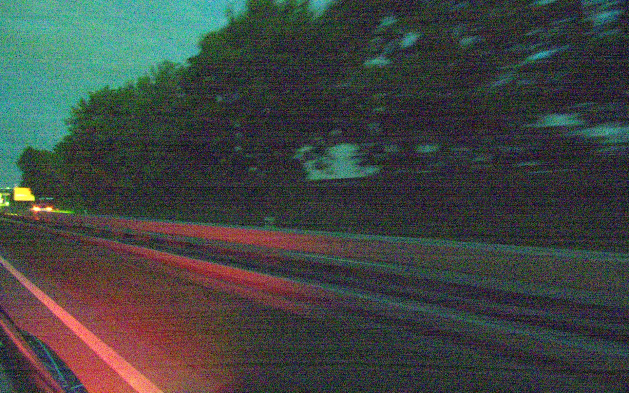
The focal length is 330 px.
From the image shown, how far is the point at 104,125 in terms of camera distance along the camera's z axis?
37.9 metres

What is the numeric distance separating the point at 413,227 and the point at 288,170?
9.71 m

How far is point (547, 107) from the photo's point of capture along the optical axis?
1134 centimetres

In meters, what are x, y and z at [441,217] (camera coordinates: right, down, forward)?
(6.42, 1.06, 15.89)

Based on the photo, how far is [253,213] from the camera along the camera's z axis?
2582 centimetres

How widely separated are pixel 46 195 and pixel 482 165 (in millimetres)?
86844

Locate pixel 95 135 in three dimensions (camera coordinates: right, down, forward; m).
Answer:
(-27.20, -7.46, 41.58)

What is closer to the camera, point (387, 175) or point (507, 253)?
point (507, 253)

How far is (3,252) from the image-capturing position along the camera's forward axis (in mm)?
9840

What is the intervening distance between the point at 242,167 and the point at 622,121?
24623 millimetres

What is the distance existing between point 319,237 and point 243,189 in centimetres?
1168

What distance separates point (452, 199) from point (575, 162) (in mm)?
4771

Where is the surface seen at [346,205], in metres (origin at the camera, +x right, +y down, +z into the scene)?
(2.40, 0.62, 21.26)

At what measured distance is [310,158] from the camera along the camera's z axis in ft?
75.3

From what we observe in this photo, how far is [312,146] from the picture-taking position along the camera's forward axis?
87.5 feet

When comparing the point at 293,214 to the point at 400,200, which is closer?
the point at 400,200

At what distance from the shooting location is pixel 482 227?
14.7m

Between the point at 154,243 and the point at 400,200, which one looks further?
the point at 400,200

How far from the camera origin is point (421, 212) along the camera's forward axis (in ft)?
56.1

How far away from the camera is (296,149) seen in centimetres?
2727

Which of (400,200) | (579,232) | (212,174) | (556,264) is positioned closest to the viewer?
(556,264)

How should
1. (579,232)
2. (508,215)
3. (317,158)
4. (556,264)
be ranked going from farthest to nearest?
(317,158) → (508,215) → (579,232) → (556,264)

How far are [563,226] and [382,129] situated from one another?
9598 millimetres
